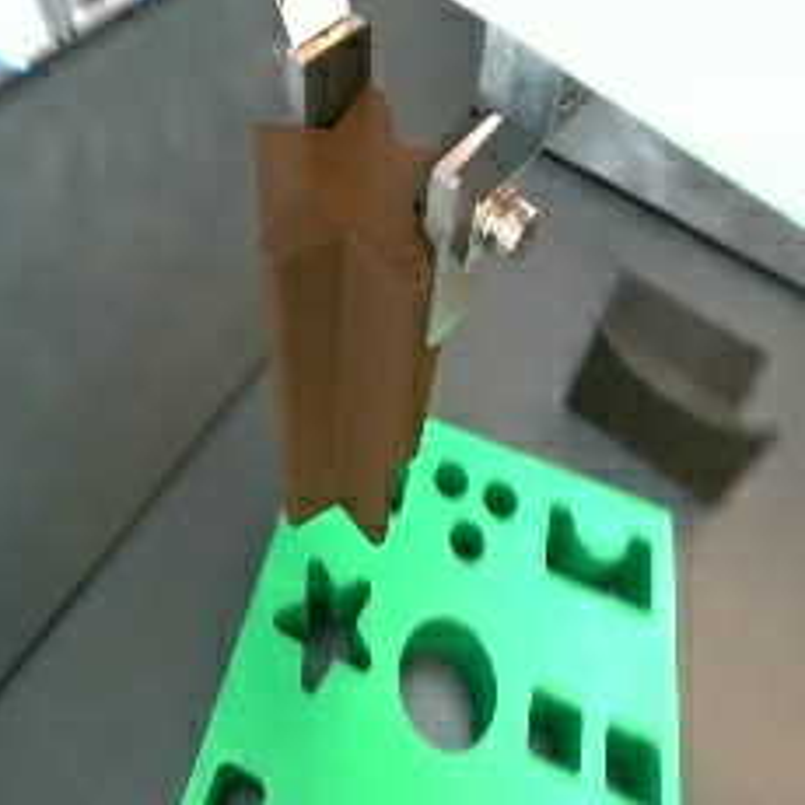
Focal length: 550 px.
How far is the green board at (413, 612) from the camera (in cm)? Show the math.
Real span ≈ 24.1 cm
Edges: (250, 612), (673, 612)
Apparent span = 673 - 250 = 423 px
Distance = focal length × real span / apparent span = 550 × 24.1 / 423 = 31.3 cm
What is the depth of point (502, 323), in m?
0.479
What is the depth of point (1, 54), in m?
0.521
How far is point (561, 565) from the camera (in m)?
0.356
